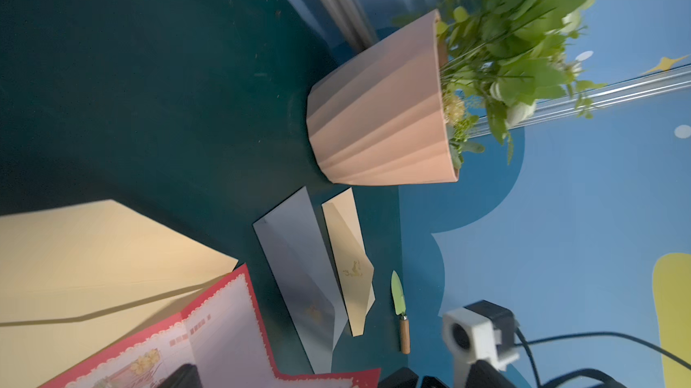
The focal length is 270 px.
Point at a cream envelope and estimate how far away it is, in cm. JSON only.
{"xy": [353, 265], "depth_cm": 42.3}
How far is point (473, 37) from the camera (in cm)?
33.5
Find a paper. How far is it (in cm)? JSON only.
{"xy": [286, 230], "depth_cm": 32.7}
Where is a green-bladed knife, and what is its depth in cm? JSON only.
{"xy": [396, 289], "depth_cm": 65.1}
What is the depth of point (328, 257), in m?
0.405
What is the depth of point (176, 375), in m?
0.084
